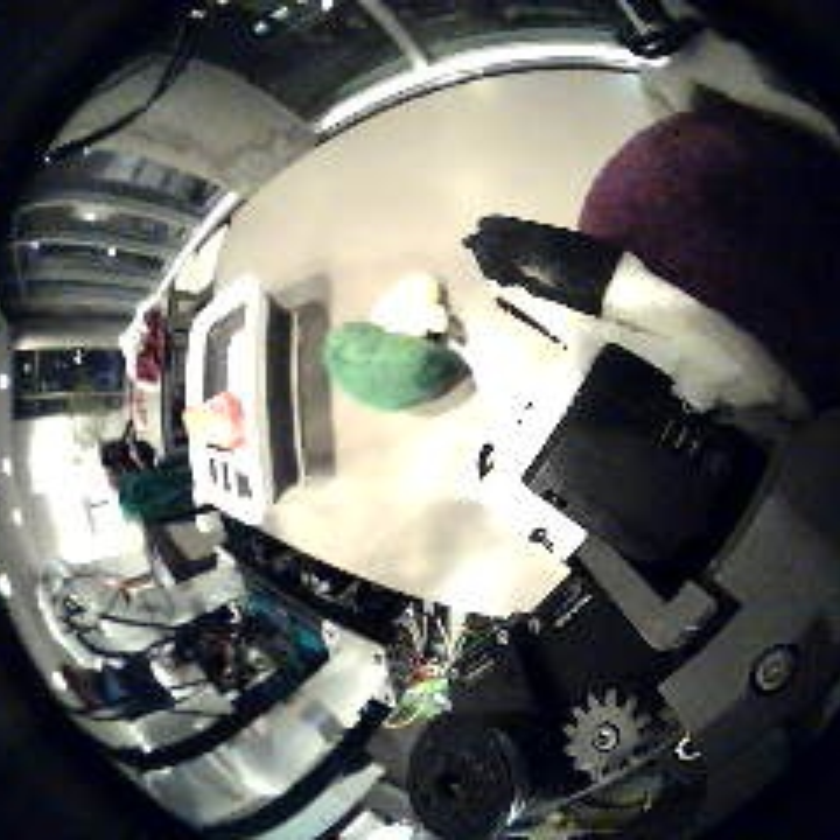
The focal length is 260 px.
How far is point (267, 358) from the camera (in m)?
0.331
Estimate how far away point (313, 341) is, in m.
0.413
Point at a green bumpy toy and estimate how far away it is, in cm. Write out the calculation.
Pixel: (390, 372)
Opposite edges: (380, 406), (399, 338)
Size in the image = sqrt((399 - 380)^2 + (406 - 338)^2) = 71 px
Physical size: about 7.1 cm
Distance from the camera = focal length * physical size / size in the image = 260 * 7.1 / 71 = 26.0 cm
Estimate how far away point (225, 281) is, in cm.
56.3
